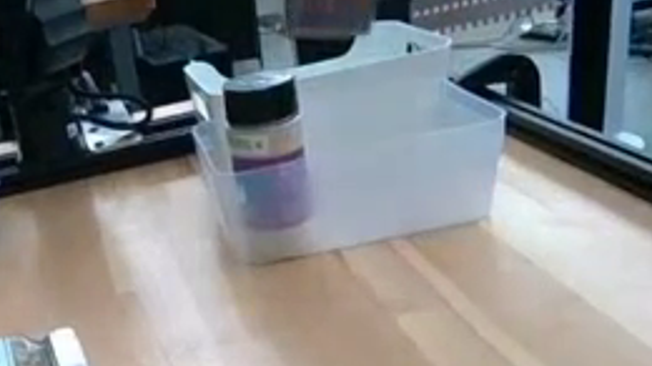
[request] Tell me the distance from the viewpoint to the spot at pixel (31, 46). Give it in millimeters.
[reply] 686
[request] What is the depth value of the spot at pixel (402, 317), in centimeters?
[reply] 46.6
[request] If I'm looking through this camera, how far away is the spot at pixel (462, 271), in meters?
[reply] 0.510
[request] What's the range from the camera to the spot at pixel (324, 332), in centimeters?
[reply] 45.6
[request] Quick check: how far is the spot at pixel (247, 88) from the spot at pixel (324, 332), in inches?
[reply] 6.1
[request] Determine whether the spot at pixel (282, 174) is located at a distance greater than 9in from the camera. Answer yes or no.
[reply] yes
